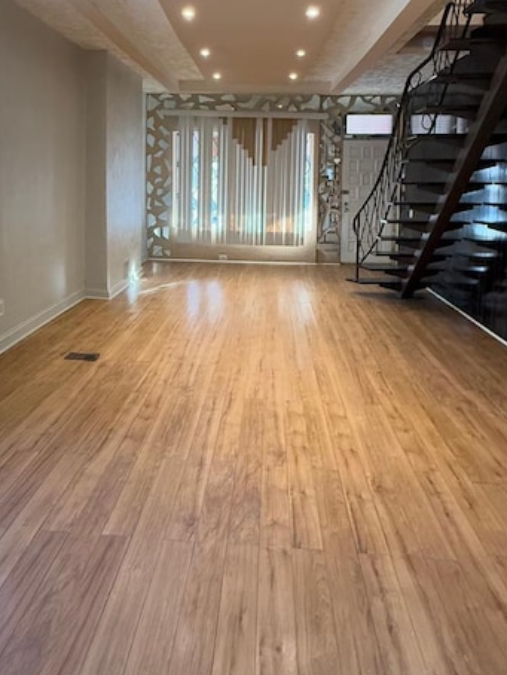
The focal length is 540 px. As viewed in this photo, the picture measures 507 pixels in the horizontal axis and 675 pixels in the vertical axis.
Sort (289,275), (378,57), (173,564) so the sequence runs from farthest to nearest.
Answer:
(289,275), (378,57), (173,564)

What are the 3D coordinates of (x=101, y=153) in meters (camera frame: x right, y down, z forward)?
(-1.68, -2.04, 5.66)

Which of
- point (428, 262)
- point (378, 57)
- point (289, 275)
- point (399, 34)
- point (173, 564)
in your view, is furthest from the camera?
point (289, 275)

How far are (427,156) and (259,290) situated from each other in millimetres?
2681

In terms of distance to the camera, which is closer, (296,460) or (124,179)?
(296,460)

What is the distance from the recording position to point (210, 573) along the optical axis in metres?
2.15

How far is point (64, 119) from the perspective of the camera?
16.6ft

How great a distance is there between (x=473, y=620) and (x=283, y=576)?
0.62 m

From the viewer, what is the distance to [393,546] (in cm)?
234

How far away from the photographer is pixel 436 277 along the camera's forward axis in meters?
6.86

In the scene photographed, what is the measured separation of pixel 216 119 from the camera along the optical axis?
8187mm

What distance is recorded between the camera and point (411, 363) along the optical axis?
14.6 ft

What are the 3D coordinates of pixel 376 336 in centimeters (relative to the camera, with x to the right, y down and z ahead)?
(112, -6, 514)

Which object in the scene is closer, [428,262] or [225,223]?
[428,262]

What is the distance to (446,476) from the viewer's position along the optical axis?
9.38 feet

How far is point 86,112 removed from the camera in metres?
5.54

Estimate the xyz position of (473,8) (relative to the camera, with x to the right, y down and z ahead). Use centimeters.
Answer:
(157, -234, 354)

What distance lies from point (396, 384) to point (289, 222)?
5152 mm

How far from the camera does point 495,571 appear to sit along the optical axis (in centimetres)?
224

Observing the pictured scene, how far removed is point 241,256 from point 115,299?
10.2 feet

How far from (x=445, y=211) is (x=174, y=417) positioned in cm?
335

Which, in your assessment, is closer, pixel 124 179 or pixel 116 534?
pixel 116 534

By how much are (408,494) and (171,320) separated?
327 centimetres
